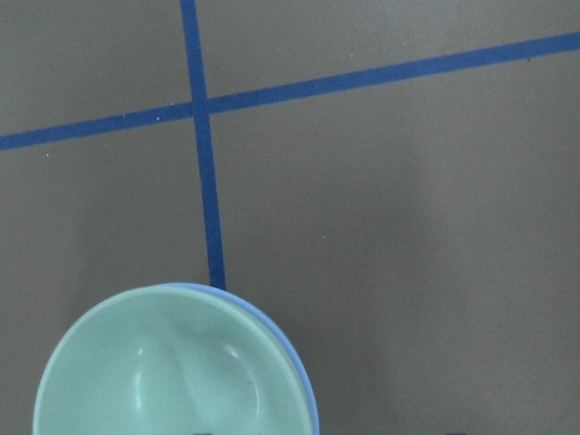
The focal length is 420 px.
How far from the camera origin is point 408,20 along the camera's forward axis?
0.251 metres

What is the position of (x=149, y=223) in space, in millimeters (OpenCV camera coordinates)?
(-89, 5, 264)

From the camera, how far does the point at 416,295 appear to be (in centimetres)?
24.0

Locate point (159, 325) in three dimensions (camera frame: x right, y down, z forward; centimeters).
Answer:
(-7.1, 6.0, 22.7)

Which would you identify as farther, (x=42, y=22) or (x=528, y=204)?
(x=42, y=22)

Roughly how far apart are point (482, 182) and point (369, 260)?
78 mm

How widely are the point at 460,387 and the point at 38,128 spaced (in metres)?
0.309

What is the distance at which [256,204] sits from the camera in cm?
25.6

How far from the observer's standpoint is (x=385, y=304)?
0.242 metres

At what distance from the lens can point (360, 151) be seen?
0.820 ft

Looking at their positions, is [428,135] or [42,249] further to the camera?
[42,249]

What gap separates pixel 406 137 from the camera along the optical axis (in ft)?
0.810

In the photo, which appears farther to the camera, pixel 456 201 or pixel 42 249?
pixel 42 249

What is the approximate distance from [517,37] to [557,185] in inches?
3.50

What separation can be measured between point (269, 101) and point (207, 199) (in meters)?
0.072

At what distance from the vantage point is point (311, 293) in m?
0.248

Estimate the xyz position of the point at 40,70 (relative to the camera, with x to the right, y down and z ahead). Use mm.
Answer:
(-169, -99, 282)

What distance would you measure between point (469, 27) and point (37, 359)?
337 millimetres

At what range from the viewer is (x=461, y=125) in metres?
0.243

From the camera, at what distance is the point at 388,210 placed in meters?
0.245

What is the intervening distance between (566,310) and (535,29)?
16.1 centimetres
